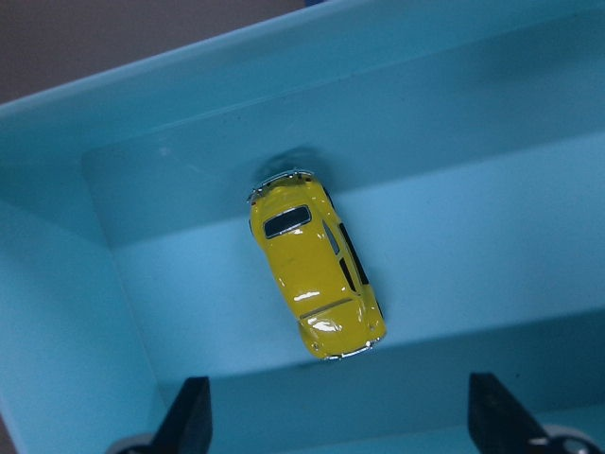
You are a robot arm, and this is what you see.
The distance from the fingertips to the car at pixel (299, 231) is 84 millimeters.
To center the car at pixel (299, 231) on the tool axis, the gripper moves 15 millimeters to the left and 48 millimeters up.
